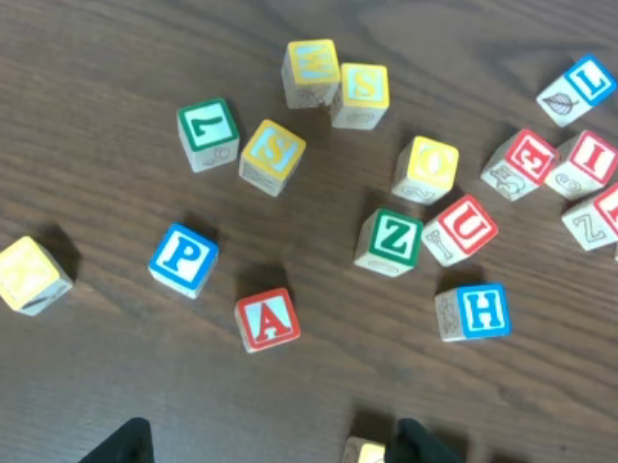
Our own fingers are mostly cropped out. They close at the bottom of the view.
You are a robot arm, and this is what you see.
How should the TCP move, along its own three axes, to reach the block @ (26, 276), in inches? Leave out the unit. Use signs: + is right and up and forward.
(-5.1, -1.9, 6.6)

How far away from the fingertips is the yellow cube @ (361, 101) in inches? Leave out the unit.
10.4

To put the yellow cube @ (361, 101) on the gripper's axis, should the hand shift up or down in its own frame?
up

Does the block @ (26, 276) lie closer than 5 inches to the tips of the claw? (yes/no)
No

